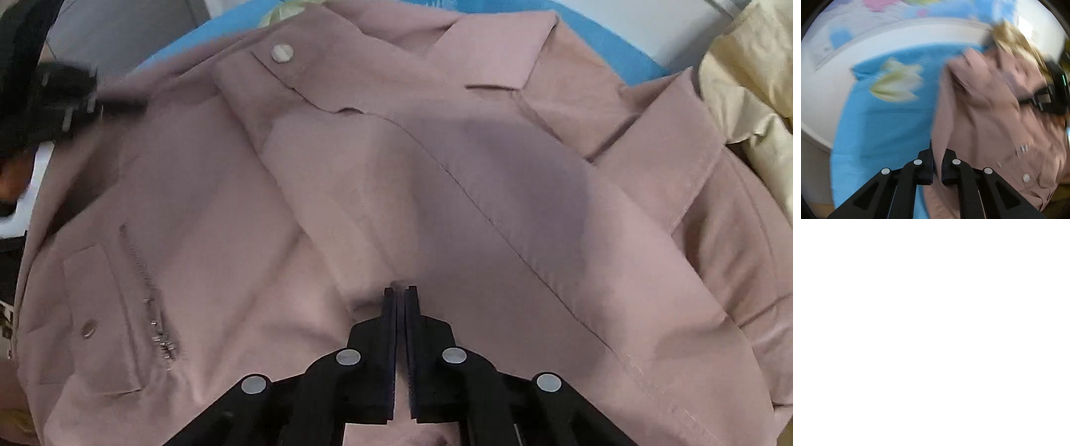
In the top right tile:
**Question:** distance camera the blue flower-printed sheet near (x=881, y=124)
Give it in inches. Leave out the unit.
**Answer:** 7.0

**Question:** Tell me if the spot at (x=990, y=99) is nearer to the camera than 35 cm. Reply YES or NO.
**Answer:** YES.

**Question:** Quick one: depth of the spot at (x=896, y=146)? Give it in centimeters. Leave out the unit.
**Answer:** 15.4

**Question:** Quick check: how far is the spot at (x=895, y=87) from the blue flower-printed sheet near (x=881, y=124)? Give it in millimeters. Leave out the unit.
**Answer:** 101

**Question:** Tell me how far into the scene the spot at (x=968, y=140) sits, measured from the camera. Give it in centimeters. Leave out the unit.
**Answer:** 14.6

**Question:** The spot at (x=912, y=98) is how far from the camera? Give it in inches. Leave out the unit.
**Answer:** 8.2

